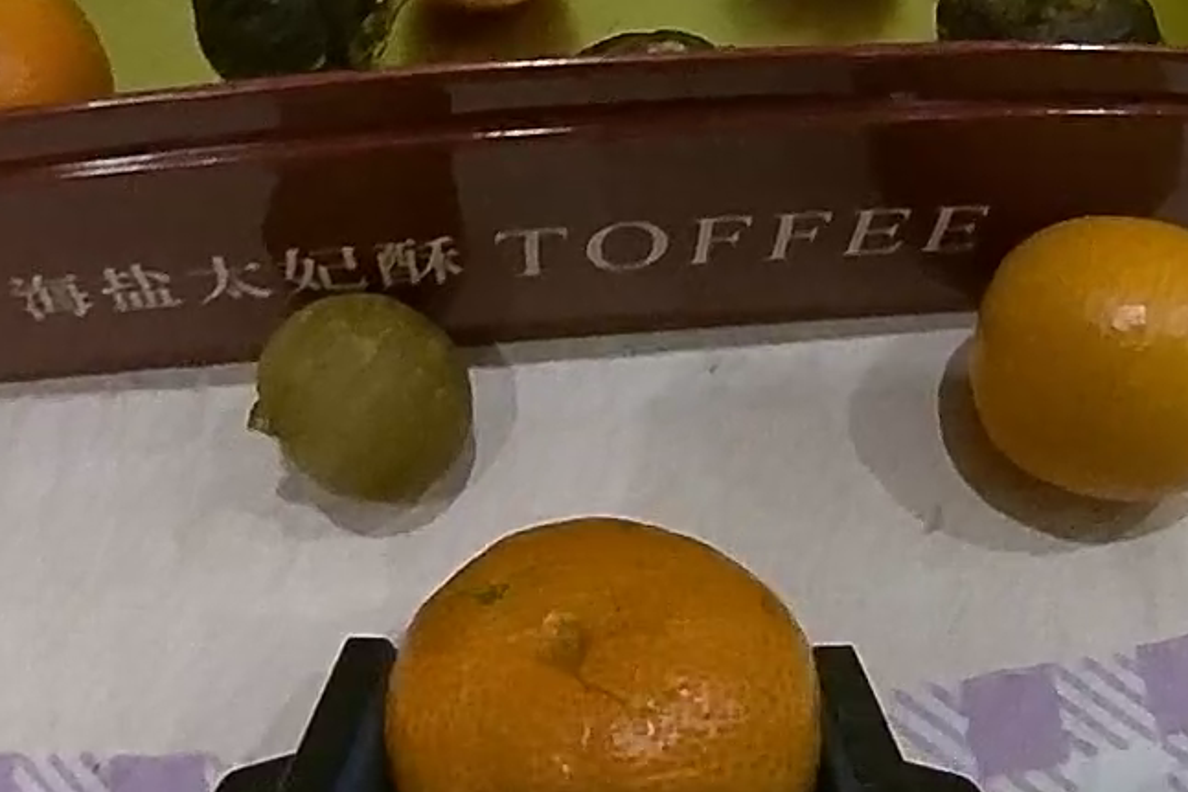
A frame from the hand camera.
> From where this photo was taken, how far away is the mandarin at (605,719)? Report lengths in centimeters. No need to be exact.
9
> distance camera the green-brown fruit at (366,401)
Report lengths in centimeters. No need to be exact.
12
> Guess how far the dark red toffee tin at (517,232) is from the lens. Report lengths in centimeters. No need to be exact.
13
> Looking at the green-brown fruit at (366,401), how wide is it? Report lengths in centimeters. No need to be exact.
3
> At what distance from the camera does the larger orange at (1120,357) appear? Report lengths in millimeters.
118
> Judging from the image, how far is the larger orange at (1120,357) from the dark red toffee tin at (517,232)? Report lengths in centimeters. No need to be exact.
7
